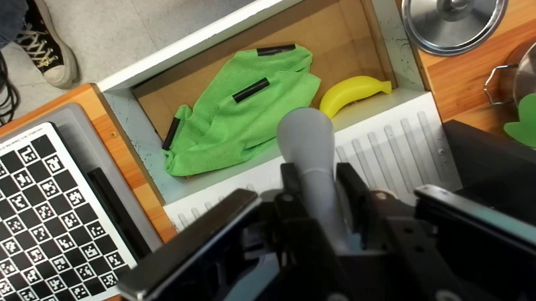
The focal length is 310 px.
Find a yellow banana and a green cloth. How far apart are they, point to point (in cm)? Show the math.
Yellow banana: pixel (354, 89), depth: about 40.4 cm
Green cloth: pixel (226, 131), depth: about 42.9 cm
Gap in the image plane: about 18.0 cm
Depth gap = 42.9 - 40.4 = 2.5 cm
Straight-line distance = sqrt(gap in the image plane^2 + depth gap^2) = sqrt(18.0^2 + 2.5^2) = 18.2 cm
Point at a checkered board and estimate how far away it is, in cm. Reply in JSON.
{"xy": [65, 255], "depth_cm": 34.5}
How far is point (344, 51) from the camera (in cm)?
40.5
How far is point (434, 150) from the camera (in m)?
0.339
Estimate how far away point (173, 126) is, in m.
0.435
